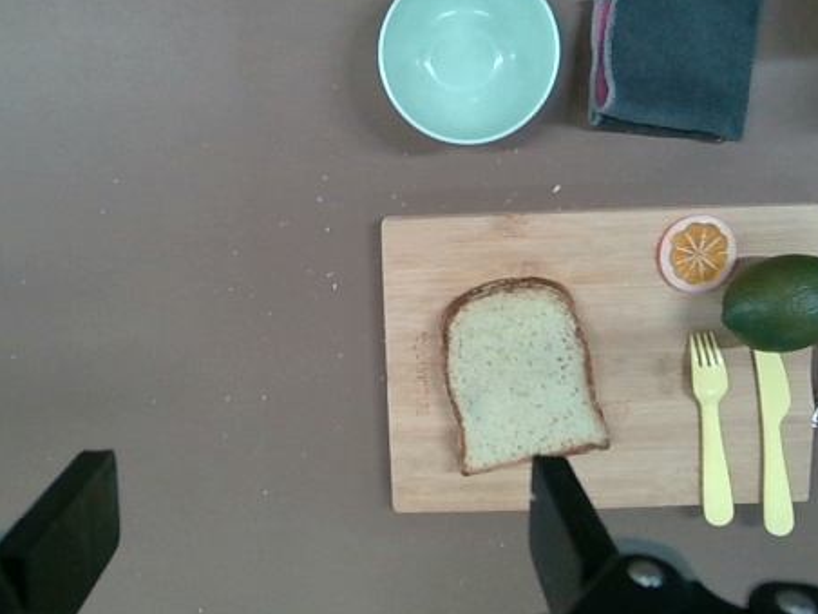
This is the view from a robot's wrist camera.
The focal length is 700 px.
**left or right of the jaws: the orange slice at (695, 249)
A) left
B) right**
B)

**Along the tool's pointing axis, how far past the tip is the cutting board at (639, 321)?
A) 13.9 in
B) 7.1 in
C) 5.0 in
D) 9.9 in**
A)

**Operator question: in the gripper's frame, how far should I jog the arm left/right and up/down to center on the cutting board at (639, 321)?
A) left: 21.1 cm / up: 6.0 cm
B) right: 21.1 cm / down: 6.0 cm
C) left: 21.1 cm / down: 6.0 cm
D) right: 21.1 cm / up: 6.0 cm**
B)

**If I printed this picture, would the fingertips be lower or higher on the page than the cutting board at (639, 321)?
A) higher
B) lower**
B)

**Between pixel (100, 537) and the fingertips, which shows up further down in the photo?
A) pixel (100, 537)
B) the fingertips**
A)

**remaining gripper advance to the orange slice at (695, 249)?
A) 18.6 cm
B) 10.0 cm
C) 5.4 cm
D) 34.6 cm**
D)

